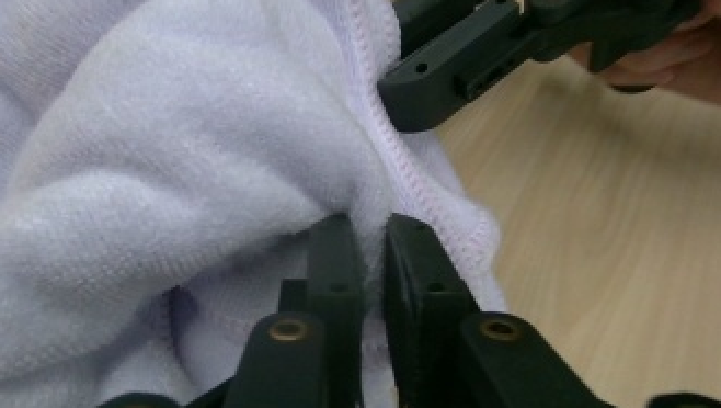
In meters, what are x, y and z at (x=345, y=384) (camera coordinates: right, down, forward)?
(-0.002, 0.028, 0.071)

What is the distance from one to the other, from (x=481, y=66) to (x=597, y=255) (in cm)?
11.3

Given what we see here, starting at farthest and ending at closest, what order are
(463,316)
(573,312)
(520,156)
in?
(520,156) > (573,312) > (463,316)

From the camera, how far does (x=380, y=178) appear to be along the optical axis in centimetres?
10.2

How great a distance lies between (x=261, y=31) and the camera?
9.3 centimetres

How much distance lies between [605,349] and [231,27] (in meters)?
0.170

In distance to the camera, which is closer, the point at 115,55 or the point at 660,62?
the point at 115,55

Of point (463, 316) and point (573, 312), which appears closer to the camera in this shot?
point (463, 316)

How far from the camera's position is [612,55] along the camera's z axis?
15.4cm

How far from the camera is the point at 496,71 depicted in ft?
0.436

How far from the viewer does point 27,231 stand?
2.72 inches

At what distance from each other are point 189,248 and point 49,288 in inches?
0.89

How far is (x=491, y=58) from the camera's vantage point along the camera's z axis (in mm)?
132

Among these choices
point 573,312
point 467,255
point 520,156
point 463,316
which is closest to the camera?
point 463,316

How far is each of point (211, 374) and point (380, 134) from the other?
68mm

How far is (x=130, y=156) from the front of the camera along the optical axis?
0.076 m

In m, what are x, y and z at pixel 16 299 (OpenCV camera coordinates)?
(-0.054, 0.015, 0.070)

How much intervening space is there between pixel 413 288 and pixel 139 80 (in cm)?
5.7

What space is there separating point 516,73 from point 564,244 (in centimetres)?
9.6

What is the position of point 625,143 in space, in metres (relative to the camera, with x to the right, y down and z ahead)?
(0.133, -0.030, 0.252)

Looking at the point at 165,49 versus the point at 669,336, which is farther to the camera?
the point at 669,336

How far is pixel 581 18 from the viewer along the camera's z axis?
13.1 centimetres

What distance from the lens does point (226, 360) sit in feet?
0.328
